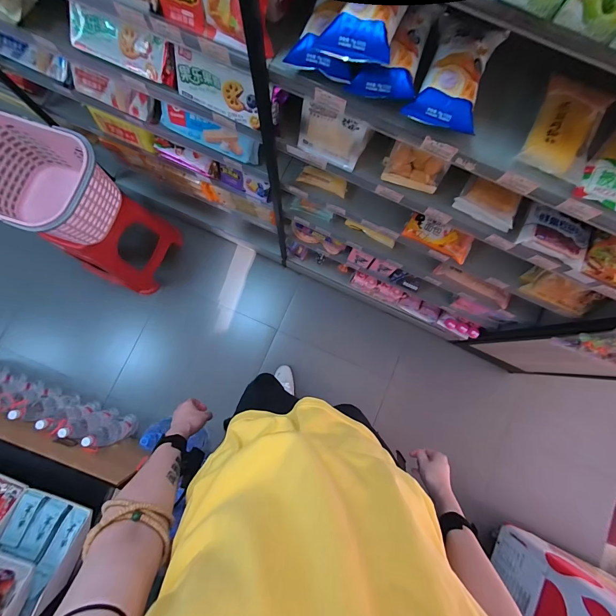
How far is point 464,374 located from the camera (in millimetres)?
1850

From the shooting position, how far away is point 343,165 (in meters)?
0.678

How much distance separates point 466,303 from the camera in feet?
3.917

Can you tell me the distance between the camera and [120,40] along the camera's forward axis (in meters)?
0.663

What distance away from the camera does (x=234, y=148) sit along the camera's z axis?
832 millimetres

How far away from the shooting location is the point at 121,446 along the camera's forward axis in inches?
53.12

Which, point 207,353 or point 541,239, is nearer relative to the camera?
point 541,239

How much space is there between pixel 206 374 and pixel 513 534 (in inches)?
62.06

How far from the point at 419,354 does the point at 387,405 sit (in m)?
0.353

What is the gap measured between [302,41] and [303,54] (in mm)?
18

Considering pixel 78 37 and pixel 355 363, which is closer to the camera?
pixel 78 37

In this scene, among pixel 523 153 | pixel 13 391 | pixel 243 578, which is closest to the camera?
pixel 243 578

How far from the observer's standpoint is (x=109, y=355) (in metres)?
1.548

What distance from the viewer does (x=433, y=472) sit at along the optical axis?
683mm

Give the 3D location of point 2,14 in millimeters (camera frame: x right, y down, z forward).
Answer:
(-669, -642, 692)

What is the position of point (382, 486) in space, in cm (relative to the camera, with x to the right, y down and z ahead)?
(8.7, 20.9, 37.0)

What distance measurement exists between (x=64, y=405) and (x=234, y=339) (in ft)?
2.512

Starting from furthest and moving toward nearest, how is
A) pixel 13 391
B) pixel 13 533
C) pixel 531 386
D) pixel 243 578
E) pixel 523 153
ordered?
pixel 531 386
pixel 13 391
pixel 13 533
pixel 523 153
pixel 243 578

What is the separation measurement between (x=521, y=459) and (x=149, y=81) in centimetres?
234.5

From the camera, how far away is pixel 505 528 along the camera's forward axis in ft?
4.742

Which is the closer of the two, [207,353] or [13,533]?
[13,533]

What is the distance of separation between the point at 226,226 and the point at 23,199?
29.57 inches

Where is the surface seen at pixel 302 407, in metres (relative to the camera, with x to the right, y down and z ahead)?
(-0.009, 0.171, 0.542)
